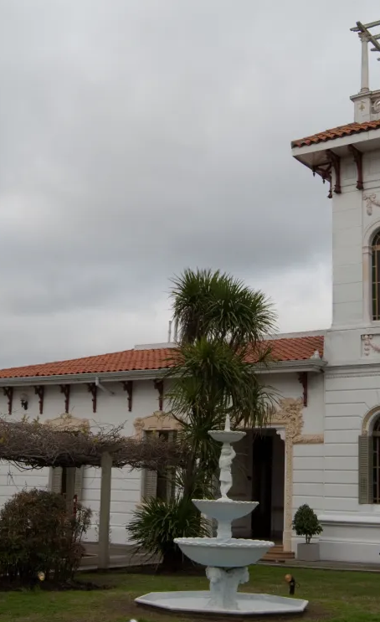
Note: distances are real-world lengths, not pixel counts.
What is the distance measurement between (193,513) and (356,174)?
8719 millimetres

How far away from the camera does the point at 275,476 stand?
2527 cm

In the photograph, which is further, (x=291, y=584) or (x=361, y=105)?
(x=361, y=105)

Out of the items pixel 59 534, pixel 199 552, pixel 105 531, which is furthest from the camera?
pixel 105 531

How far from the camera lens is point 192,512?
52.7ft

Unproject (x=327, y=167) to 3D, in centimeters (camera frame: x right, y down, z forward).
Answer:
(325, -338, 2060)

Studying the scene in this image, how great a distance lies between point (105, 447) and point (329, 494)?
19.1ft

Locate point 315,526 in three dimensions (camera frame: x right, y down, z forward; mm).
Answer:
(2611, 4505, 18279)

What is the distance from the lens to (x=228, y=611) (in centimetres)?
1072

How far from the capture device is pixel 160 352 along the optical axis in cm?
2614

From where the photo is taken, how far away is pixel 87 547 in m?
21.7

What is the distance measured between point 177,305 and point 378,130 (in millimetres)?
6059

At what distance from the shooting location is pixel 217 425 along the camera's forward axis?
16190 mm

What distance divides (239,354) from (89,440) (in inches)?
139

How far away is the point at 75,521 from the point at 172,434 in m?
8.58

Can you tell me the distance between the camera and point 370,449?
61.6ft

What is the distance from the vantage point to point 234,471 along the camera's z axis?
24.1m

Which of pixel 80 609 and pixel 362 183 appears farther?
pixel 362 183

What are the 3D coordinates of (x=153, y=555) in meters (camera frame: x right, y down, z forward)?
(-0.68, 4.55, 16.34)

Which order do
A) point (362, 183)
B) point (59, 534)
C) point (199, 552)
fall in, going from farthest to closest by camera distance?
1. point (362, 183)
2. point (59, 534)
3. point (199, 552)

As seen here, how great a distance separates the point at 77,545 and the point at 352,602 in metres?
4.33

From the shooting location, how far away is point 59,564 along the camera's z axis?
13.6 m

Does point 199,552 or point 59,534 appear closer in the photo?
point 199,552
